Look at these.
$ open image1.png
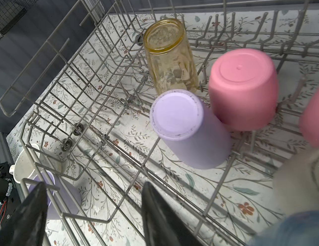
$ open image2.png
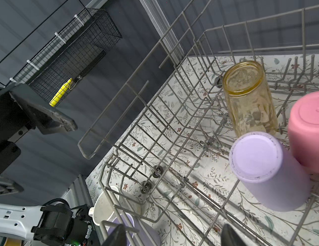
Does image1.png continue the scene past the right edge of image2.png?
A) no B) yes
B) yes
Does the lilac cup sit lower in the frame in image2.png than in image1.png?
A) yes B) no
A) yes
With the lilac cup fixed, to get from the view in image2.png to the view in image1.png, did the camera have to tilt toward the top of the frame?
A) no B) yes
A) no
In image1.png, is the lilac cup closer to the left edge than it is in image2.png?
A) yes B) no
A) yes
